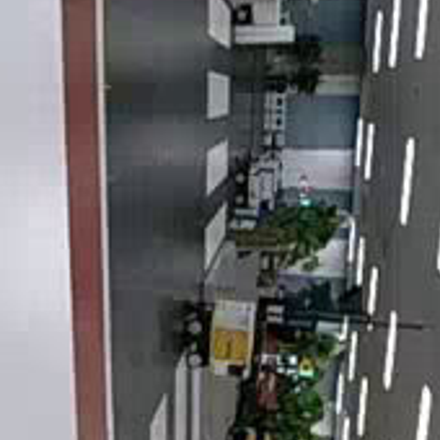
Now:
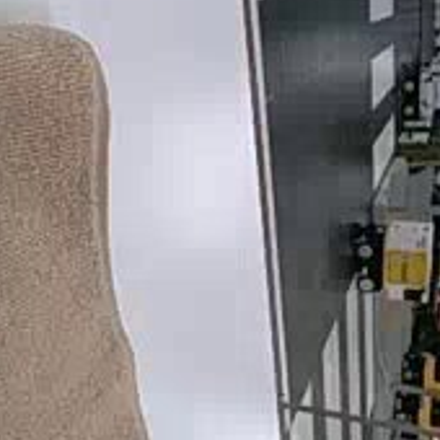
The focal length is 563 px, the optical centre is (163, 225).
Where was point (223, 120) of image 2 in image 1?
[42, 211]
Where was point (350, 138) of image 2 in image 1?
[184, 221]
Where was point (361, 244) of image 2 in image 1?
[191, 321]
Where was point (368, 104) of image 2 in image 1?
[203, 191]
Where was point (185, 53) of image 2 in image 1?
[12, 157]
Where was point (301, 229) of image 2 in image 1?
[135, 303]
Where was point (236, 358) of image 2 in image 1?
[42, 414]
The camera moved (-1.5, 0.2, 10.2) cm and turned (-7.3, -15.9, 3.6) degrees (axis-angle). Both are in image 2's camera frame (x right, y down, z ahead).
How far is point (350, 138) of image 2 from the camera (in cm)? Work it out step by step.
Match in image 1: (184, 221)
Lens distortion: small
Corrected for the turn = (184, 221) rotated by (7.3, 15.9, -3.6) degrees = (345, 140)
Parallax in x = 345 - 350 = -5 px, too small to triangulate
Depth by eye ≈ 526.3 cm
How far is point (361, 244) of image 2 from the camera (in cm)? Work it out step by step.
Match in image 1: (191, 321)
Lens distortion: small
Corrected for the turn = (191, 321) rotated by (7.3, 15.9, -3.6) degrees = (357, 244)
Parallax in x = 357 - 361 = -4 px, too small to triangulate
Depth by eye ≈ 561.3 cm
